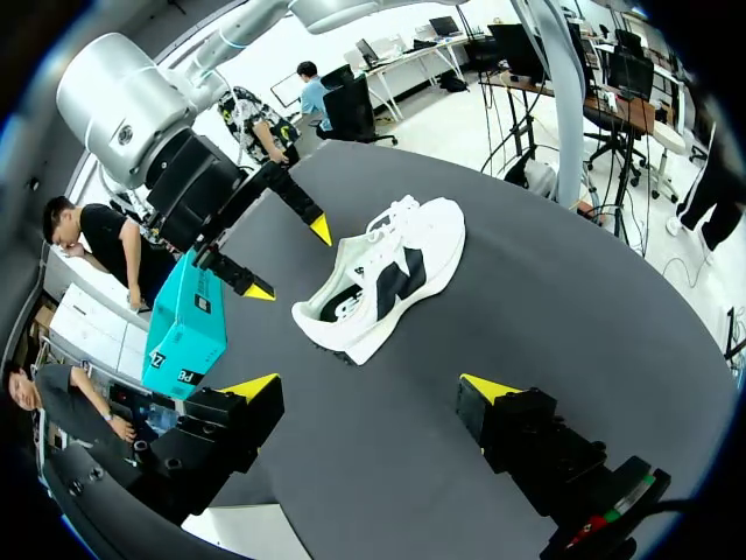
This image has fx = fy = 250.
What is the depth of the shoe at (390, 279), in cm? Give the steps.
Real span ~ 12.1 cm
Edges: (352, 238), (413, 303)
Apparent span = sqrt((413 - 352)**2 + (303 - 238)**2) = 89 px
Depth = focal length * real span / apparent span = 250 * 12.1 / 89 = 34.0 cm
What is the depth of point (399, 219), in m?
0.317
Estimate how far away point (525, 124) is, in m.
0.948
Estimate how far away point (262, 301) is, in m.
0.545
